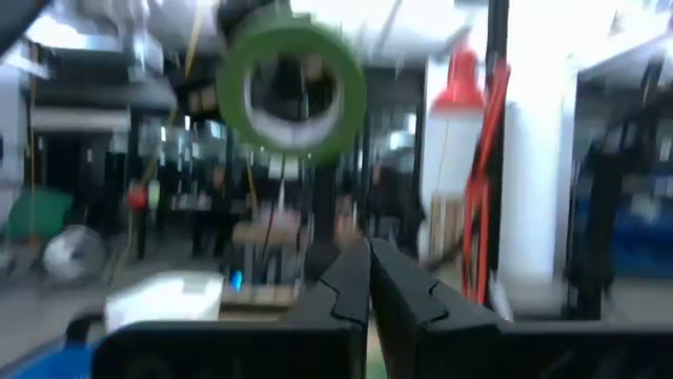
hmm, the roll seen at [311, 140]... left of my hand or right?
left
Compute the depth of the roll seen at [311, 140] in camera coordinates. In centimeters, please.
29.7 centimeters
